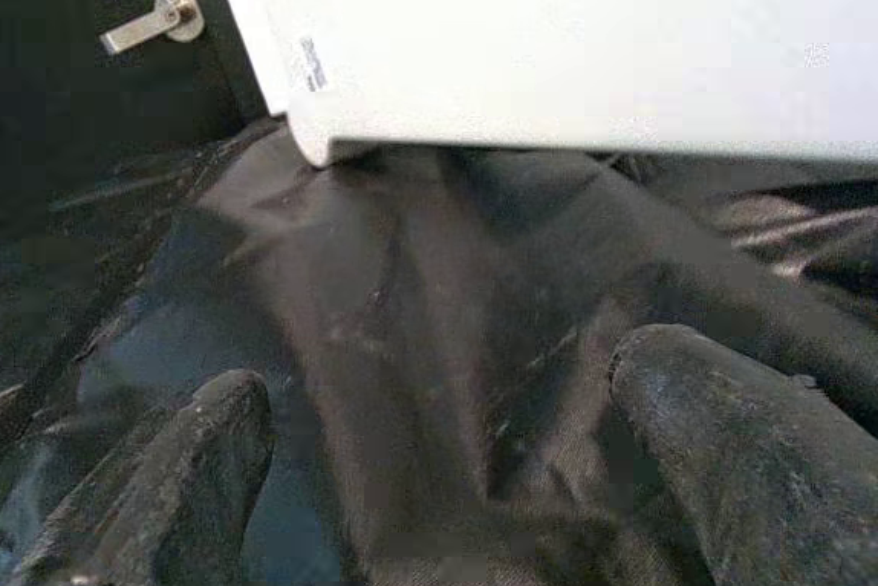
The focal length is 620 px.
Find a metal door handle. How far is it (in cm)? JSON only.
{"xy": [152, 20], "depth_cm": 71.7}
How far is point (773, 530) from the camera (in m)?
0.068
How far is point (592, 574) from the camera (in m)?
0.111
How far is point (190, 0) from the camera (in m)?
0.706
